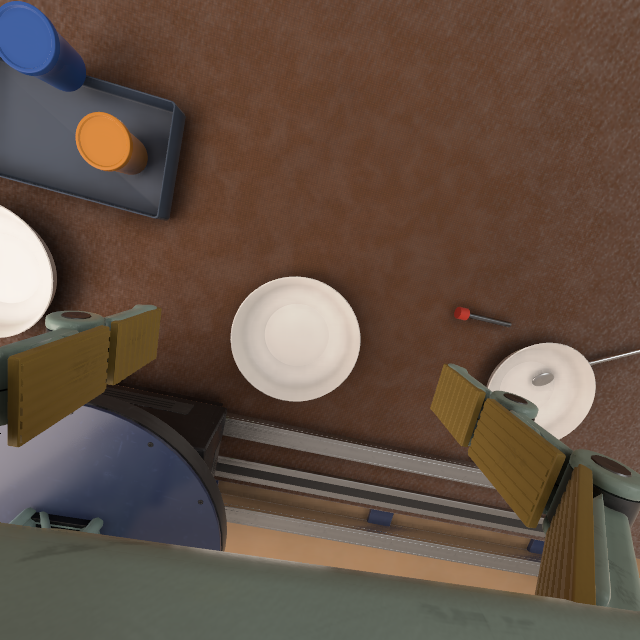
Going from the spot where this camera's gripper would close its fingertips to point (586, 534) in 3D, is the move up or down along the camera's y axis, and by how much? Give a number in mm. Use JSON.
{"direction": "down", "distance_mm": 26}

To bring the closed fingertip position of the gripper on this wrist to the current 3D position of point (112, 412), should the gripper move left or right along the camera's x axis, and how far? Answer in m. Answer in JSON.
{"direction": "left", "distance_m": 0.289}

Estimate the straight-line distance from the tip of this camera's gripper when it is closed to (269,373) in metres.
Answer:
0.504

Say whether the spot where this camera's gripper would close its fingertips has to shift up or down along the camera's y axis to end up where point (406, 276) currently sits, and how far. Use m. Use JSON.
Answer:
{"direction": "up", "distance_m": 0.117}

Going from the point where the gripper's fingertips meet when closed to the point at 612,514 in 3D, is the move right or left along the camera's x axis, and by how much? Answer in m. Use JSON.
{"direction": "right", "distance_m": 0.102}

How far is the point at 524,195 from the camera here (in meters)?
0.640

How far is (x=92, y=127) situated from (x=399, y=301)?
0.631m

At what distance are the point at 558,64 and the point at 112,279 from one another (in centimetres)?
96.2

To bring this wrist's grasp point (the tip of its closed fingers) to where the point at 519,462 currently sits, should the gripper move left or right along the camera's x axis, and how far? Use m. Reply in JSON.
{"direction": "right", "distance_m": 0.091}

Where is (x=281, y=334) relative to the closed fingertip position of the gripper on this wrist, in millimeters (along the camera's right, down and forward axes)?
(-72, 6, 481)

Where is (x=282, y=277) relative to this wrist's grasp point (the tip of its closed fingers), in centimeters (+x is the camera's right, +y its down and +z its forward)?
(-6.8, -11.4, 46.2)

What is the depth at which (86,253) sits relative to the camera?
638 millimetres

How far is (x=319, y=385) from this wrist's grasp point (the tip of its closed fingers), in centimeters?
49.3

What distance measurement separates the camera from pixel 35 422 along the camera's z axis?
109mm

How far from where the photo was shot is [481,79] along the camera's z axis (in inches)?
23.36

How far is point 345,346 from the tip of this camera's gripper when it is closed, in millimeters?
481

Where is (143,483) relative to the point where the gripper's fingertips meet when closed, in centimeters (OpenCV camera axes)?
(-25.6, 22.2, 27.9)

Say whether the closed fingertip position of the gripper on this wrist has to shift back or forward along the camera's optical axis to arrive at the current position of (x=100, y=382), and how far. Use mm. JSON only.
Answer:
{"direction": "back", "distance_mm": 56}

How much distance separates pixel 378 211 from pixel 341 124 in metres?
0.176

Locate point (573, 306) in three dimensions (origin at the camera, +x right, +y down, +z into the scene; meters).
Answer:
(0.556, -0.030, 0.693)
